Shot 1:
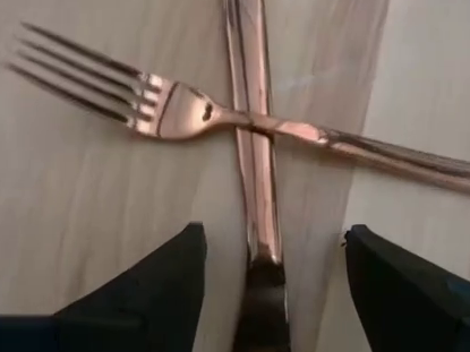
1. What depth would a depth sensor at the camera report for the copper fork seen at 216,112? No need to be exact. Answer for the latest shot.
about 11 centimeters
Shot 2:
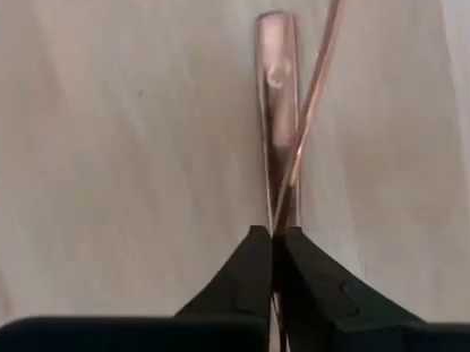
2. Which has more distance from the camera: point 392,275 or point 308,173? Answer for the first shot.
point 308,173
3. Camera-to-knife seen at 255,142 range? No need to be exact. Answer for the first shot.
about 11 centimeters
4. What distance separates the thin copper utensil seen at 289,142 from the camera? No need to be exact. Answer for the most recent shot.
about 13 centimeters
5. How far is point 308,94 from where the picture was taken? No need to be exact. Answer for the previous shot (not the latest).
about 12 centimeters
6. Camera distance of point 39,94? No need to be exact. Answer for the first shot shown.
about 12 centimeters
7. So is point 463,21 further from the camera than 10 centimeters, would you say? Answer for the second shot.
yes
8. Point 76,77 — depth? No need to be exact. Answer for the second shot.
about 13 centimeters
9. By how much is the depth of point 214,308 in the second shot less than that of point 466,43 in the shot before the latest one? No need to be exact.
7 centimeters
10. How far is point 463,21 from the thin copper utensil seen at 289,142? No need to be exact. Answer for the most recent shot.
about 8 centimeters
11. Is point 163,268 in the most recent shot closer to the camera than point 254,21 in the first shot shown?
no
